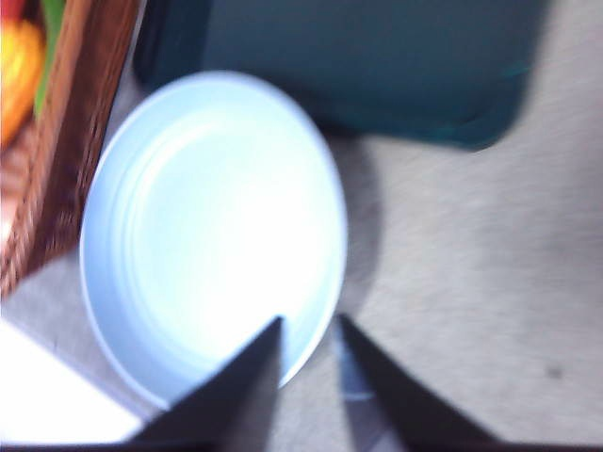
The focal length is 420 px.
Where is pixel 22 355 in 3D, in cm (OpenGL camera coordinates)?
(-24.2, -11.0, -35.9)

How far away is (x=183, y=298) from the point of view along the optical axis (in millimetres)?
279

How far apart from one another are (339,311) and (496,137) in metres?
0.116

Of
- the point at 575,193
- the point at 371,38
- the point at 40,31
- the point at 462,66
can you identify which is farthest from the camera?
the point at 40,31

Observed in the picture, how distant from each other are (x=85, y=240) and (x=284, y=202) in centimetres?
14.6

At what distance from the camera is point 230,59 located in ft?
0.911

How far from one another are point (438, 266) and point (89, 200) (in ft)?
0.761

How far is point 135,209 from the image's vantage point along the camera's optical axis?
0.989 feet

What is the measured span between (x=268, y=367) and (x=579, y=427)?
0.157 meters

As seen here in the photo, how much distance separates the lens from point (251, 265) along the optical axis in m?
0.258

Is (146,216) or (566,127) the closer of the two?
(566,127)

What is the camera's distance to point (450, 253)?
20.6 centimetres

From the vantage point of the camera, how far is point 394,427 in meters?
0.069

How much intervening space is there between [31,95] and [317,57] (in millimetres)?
240

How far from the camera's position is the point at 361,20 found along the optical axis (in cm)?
23.5

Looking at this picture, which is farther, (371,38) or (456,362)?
(371,38)

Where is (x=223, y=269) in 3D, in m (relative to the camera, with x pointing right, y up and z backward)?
(-0.054, -0.028, -0.266)

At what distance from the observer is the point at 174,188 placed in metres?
0.294

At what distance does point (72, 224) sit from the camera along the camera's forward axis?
0.316m

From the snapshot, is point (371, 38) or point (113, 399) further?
point (113, 399)

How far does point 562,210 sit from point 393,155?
82 mm

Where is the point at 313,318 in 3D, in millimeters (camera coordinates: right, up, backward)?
(2, -52, -235)

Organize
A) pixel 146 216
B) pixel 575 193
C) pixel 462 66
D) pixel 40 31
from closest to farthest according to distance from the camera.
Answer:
1. pixel 575 193
2. pixel 462 66
3. pixel 146 216
4. pixel 40 31
